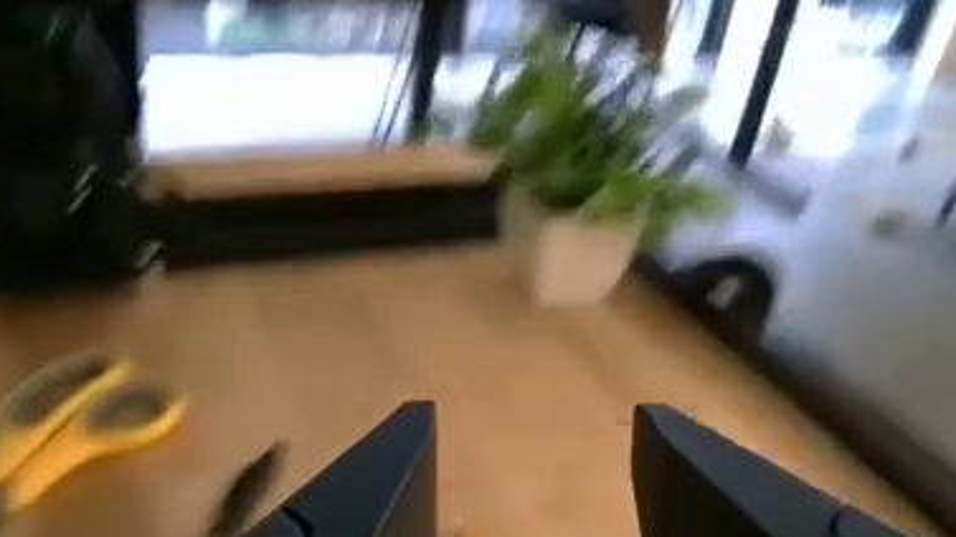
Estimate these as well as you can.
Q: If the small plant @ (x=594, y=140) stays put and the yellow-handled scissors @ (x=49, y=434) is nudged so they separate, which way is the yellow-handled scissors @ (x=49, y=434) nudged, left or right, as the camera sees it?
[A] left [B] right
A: [A]
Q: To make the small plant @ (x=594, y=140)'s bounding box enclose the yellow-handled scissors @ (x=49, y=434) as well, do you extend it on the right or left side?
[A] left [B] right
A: [A]
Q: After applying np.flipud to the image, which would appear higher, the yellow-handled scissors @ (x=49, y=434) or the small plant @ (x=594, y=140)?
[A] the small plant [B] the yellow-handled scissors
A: [B]
